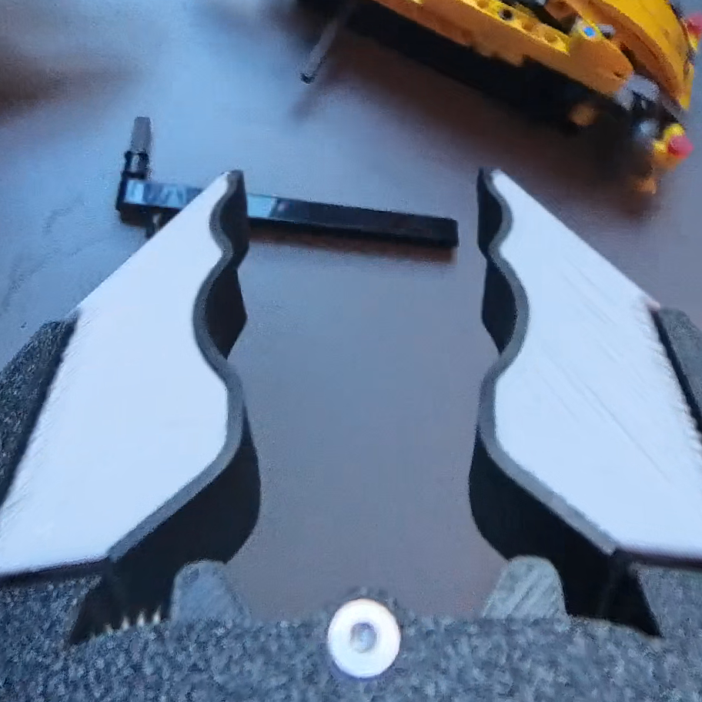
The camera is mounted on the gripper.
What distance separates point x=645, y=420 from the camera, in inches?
3.1
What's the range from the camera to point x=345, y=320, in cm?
18.6
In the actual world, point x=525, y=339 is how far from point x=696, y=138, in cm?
20.5
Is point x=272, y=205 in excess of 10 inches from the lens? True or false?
false
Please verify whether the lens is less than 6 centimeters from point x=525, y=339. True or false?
false
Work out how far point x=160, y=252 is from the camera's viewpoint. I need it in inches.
4.2
